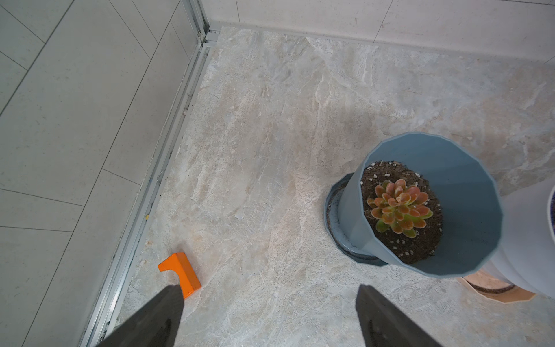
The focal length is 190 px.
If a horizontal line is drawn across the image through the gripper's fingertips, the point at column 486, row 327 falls below it.
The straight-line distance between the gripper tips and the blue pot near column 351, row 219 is 6in.
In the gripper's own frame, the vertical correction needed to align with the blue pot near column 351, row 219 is 2in down.
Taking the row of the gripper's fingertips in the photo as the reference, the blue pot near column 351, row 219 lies above it.
